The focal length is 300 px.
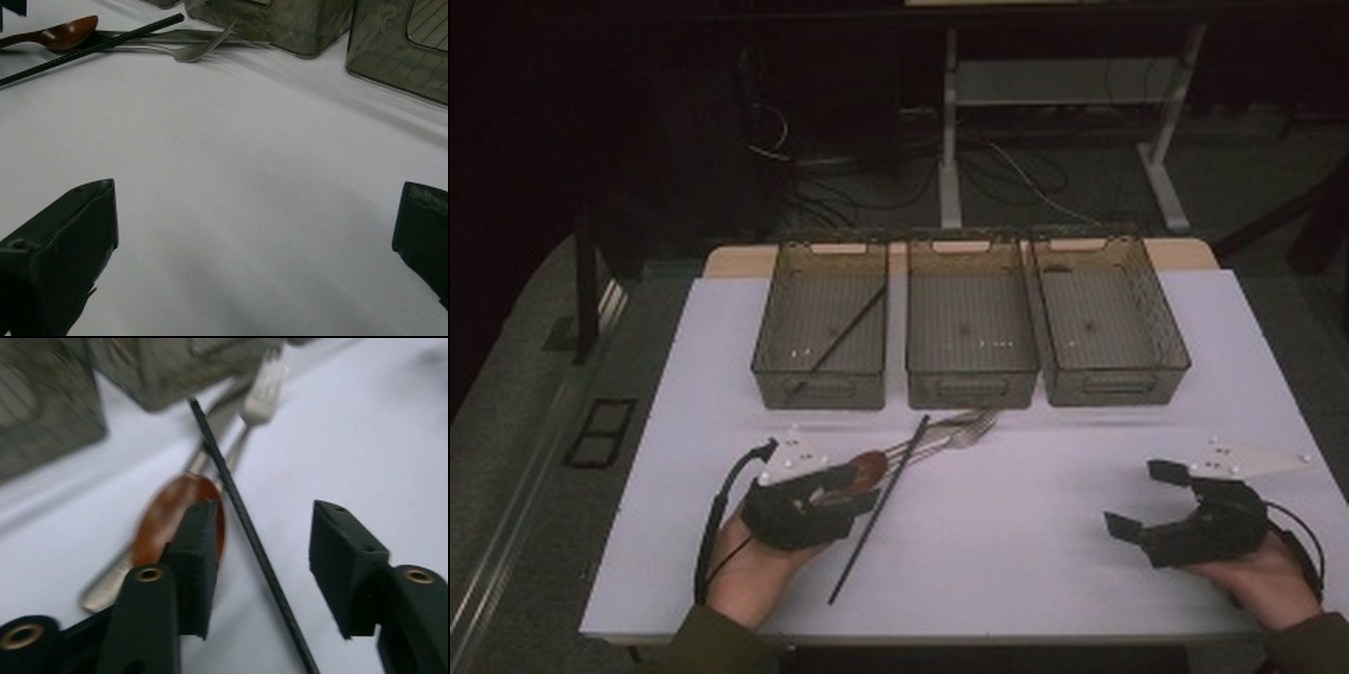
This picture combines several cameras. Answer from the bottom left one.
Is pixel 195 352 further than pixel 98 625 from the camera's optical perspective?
Yes

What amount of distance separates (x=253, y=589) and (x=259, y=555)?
0.055 feet

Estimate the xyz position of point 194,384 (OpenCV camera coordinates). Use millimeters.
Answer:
(-22, -88, 222)

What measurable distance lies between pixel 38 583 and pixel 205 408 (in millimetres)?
153

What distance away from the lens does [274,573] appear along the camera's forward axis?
149mm

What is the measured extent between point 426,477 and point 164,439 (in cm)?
18.2

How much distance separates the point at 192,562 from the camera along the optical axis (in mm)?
73

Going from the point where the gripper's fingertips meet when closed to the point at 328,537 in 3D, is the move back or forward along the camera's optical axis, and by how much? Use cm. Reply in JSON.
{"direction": "back", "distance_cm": 2.7}

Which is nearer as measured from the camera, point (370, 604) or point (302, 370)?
point (370, 604)

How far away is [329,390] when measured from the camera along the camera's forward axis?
25.6 centimetres

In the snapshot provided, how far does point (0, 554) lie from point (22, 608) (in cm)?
3.2

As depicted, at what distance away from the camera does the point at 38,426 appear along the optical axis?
0.162 metres

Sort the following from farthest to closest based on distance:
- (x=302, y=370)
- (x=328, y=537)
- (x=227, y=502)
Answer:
(x=302, y=370) > (x=227, y=502) > (x=328, y=537)

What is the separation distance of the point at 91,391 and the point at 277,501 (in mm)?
122

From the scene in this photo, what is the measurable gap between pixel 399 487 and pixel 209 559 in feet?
0.558

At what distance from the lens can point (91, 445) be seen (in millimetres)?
193

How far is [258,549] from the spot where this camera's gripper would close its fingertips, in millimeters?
44

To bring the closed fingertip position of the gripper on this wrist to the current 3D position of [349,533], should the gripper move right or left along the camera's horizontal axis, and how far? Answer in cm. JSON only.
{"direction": "right", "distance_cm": 1.8}

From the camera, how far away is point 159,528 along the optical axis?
0.142m

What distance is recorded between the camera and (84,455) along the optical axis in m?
0.189

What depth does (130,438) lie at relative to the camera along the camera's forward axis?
201 millimetres

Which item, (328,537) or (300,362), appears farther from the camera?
(300,362)

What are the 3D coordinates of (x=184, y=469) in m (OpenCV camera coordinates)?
(-0.024, -0.023, 0.188)

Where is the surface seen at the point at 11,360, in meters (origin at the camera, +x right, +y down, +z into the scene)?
(-0.092, -0.063, 0.135)

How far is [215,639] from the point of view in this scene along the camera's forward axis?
13.3cm

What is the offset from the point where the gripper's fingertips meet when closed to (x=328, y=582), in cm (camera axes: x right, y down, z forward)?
(1.5, 1.5, -2.6)

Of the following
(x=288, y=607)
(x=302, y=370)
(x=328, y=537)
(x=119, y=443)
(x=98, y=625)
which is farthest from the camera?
(x=302, y=370)
